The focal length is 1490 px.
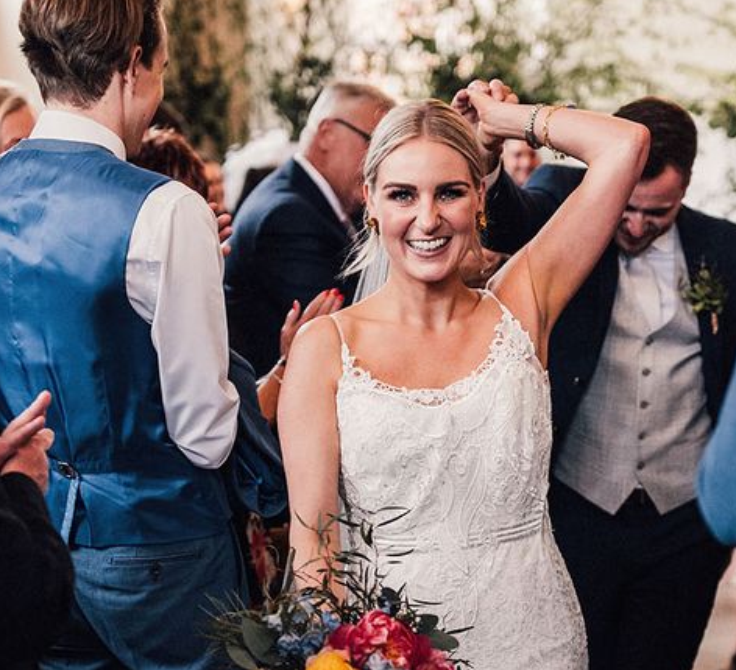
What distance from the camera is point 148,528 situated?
2.61m

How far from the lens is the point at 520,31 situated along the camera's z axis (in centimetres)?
971

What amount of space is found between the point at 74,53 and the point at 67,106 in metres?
0.10

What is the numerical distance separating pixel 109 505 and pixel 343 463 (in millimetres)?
413

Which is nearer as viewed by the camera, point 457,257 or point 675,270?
point 457,257

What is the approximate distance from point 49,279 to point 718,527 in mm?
1375

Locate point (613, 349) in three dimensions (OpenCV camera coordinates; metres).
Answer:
(0.56, 0.03, 3.37)

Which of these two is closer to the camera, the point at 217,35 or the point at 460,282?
the point at 460,282

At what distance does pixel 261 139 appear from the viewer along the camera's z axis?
751 centimetres

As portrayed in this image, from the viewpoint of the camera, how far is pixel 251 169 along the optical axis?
6.19 metres

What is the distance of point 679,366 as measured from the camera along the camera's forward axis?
3366mm

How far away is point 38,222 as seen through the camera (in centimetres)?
256

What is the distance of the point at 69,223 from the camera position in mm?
2545

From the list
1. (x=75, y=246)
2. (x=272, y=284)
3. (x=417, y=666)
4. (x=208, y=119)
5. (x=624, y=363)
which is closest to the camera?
(x=417, y=666)

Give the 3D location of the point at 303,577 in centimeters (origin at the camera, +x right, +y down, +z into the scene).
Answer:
(-10, 39, 238)

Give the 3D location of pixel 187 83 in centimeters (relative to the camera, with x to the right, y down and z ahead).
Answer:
(-97, -136, 811)

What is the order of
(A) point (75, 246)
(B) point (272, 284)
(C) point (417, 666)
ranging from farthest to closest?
(B) point (272, 284) > (A) point (75, 246) > (C) point (417, 666)

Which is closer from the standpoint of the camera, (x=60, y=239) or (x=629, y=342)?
(x=60, y=239)

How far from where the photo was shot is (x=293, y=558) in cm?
252

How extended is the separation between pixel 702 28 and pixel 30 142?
10.1 m

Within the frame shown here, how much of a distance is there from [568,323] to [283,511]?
870mm

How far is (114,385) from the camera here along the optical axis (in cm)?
257

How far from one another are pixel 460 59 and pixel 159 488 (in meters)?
5.84
